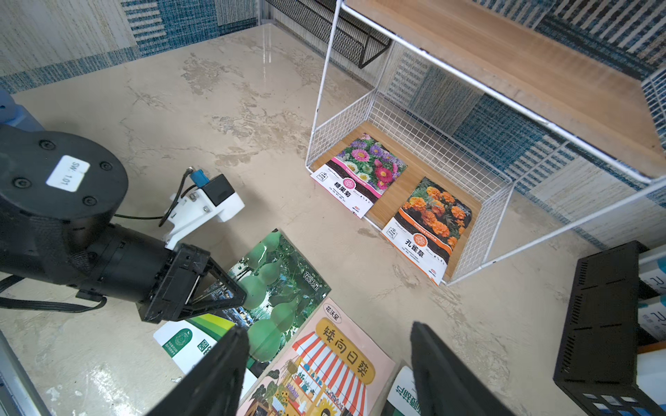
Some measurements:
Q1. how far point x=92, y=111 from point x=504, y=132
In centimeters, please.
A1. 80.2cm.

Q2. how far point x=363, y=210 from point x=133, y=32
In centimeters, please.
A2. 62.2cm.

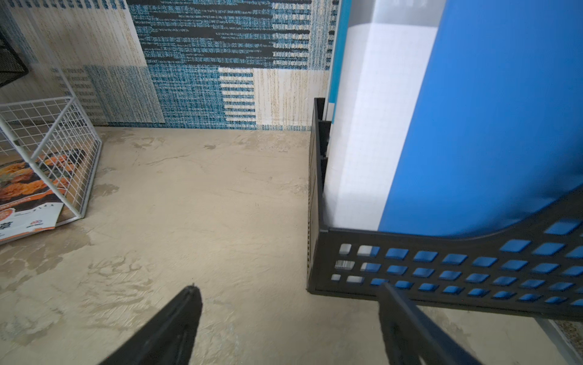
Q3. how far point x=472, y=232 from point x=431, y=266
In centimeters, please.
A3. 4.0cm.

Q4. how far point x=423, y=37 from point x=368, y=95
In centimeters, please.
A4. 3.7cm.

